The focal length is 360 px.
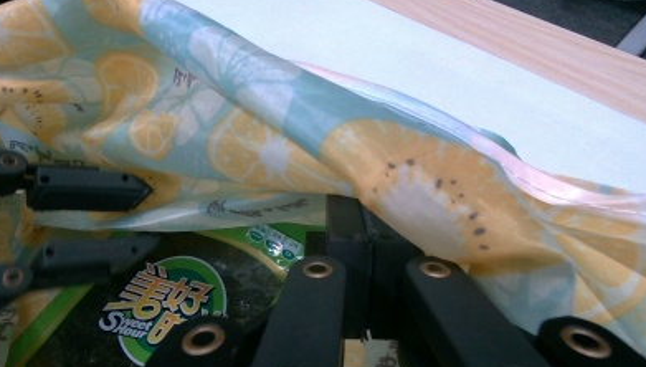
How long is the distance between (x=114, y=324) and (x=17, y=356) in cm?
4.2

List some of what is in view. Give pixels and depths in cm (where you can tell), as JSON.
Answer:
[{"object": "bag", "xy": [413, 194]}, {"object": "pack", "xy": [157, 309], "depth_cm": 16.9}]

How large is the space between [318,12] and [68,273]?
0.27 m

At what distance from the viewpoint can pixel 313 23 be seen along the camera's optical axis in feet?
1.01

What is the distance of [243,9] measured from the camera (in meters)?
0.33

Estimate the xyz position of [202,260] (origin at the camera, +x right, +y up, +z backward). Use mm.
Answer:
(-60, -39, -180)

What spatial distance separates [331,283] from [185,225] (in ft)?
0.40

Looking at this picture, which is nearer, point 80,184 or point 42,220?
point 80,184

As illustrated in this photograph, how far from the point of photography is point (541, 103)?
9.58 inches

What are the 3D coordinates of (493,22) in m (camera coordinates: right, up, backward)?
(0.150, 0.142, -0.316)

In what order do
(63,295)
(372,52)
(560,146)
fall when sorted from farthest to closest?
(372,52) → (560,146) → (63,295)

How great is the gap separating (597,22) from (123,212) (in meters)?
1.66

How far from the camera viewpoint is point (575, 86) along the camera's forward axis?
0.858 feet

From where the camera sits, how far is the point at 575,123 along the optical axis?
0.763 ft

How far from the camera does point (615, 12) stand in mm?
1306

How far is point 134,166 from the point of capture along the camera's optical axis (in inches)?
6.31

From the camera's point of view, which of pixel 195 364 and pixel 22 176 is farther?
pixel 22 176

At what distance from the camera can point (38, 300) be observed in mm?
171
